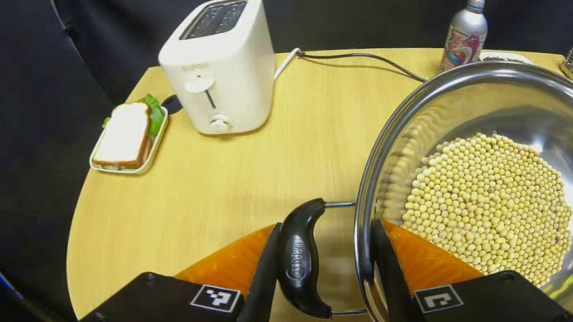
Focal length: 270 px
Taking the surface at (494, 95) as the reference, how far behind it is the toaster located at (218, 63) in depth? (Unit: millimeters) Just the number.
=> 124
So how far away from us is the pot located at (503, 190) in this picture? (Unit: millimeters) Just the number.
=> 158
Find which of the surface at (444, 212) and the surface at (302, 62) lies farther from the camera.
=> surface at (302, 62)
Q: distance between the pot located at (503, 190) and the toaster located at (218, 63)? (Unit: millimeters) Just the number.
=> 318
